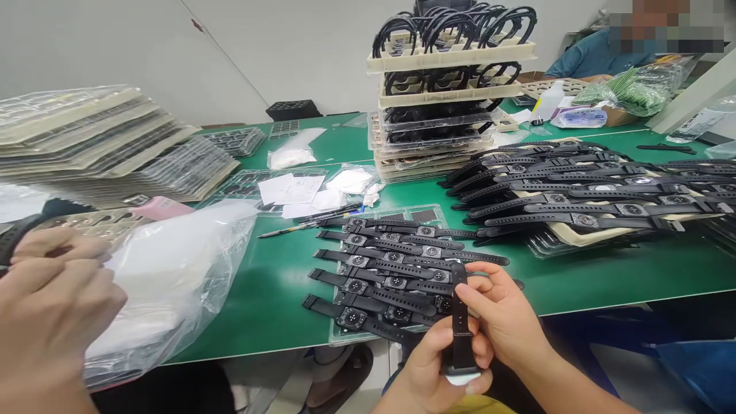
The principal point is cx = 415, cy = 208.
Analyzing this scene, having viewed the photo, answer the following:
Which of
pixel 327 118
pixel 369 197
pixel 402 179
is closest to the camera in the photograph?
pixel 369 197

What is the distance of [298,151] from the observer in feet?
2.08

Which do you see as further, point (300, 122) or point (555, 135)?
point (300, 122)

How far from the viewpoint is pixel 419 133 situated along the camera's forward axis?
0.40 metres

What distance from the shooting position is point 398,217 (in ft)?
1.42

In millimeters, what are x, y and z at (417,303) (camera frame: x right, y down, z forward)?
(3, 194, 280)

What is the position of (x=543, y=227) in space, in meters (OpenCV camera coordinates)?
(0.220, 0.047, 0.314)

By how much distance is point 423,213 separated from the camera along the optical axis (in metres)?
0.43

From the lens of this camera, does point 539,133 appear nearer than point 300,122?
Yes

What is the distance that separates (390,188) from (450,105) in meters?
0.29

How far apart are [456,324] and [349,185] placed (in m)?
0.46

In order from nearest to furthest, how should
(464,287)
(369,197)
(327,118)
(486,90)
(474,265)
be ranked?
(464,287) < (474,265) < (486,90) < (369,197) < (327,118)

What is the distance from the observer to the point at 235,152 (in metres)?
0.68

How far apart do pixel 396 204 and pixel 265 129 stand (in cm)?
95.3

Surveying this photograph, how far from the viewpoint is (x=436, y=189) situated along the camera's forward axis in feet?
1.63

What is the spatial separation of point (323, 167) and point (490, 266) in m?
0.61

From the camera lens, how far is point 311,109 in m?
1.76

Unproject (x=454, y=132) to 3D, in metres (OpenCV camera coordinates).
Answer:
(0.081, -0.206, 0.383)

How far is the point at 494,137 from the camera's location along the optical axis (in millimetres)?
669

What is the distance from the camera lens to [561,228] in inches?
10.73

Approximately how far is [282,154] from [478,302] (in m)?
0.77

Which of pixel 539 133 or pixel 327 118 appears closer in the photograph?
pixel 539 133

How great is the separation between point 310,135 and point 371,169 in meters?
0.44
